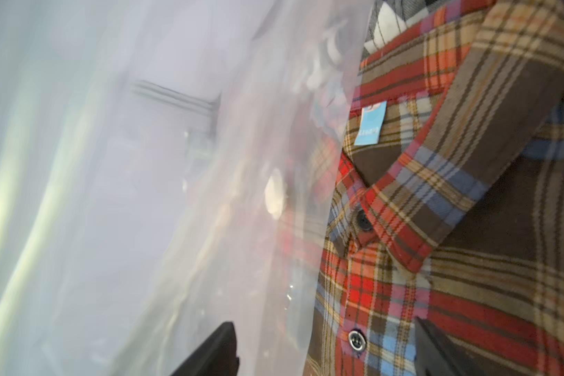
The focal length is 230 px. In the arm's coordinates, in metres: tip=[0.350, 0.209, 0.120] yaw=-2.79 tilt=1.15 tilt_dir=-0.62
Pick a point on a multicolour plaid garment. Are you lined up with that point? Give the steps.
Multicolour plaid garment: at (549, 176)
Spot straight below the gripper: (403, 324)
Gap right in the picture: about 0.079 m
Gap up in the picture: about 0.059 m
Picture right, in the arm's axes = (cos(yaw), sin(yaw)) = (cos(-2.79), sin(-2.79)) = (-0.939, -0.344)
Picture up, in the arm's axes = (-sin(yaw), cos(yaw)) = (0.344, -0.939)
Move = gap right * picture right + gap up * picture up = 0.079 * (-0.939, -0.344) + 0.059 * (0.344, -0.939) = (-0.054, -0.083) m
Goal = tip + move = (0.350, 0.209) + (-0.054, -0.083) = (0.296, 0.126) m
Distance to move = sqrt((-0.054)^2 + (-0.083)^2) = 0.099 m
Lined up (within 0.02 m)? 0.099 >= 0.02, so no
